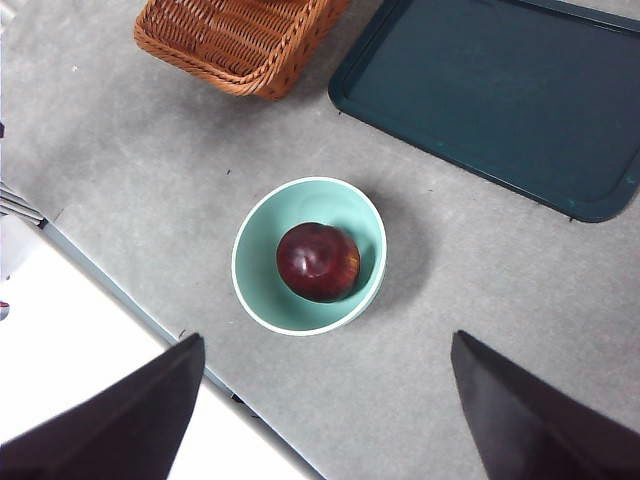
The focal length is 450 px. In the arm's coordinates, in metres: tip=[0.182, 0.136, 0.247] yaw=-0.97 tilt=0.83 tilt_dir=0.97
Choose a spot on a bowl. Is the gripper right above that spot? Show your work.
Bowl: pixel (262, 290)
Going straight down, the gripper lands at: (442, 397)
Gap right in the image ~ -0.124 m
Gap up in the image ~ 0.077 m
Image right, in the arm's axes = (cos(yaw), sin(yaw)) = (cos(-0.97), sin(-0.97)) = (0.565, -0.825)
Image up, in the arm's axes = (-sin(yaw), cos(yaw)) = (0.825, 0.565)
Move = gap right * image right + gap up * image up = -0.124 * (0.565, -0.825) + 0.077 * (0.825, 0.565) = (-0.007, 0.146) m
New position = tip + move = (0.182, 0.136) + (-0.007, 0.146) = (0.175, 0.282) m
Length of the move = sqrt((-0.007)**2 + 0.146**2) = 0.146 m
Lined up (within 0.02 m)? 0.146 >= 0.02, so no
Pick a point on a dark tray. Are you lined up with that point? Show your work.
Dark tray: pixel (500, 100)
Going straight down, the gripper lands at: (442, 397)
Gap right in the image ~ 0.068 m
Gap up in the image ~ 0.228 m
Image right, in the arm's axes = (cos(yaw), sin(yaw)) = (cos(-0.97), sin(-0.97)) = (0.565, -0.825)
Image up, in the arm's axes = (-sin(yaw), cos(yaw)) = (0.825, 0.565)
Move = gap right * image right + gap up * image up = 0.068 * (0.565, -0.825) + 0.228 * (0.825, 0.565) = (0.227, 0.073) m
New position = tip + move = (0.182, 0.136) + (0.227, 0.073) = (0.409, 0.209) m
Length of the move = sqrt(0.227**2 + 0.073**2) = 0.238 m
Lined up (within 0.02 m)? 0.238 >= 0.02, so no
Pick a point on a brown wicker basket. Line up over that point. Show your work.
Brown wicker basket: pixel (235, 41)
Going straight down, the gripper lands at: (442, 397)
Gap right in the image ~ -0.181 m
Gap up in the image ~ 0.357 m
Image right, in the arm's axes = (cos(yaw), sin(yaw)) = (cos(-0.97), sin(-0.97)) = (0.565, -0.825)
Image up, in the arm's axes = (-sin(yaw), cos(yaw)) = (0.825, 0.565)
Move = gap right * image right + gap up * image up = -0.181 * (0.565, -0.825) + 0.357 * (0.825, 0.565) = (0.192, 0.351) m
New position = tip + move = (0.182, 0.136) + (0.192, 0.351) = (0.374, 0.487) m
Length of the move = sqrt(0.192**2 + 0.351**2) = 0.400 m
Lined up before moving (within 0.02 m)? 0.400 >= 0.02, so no
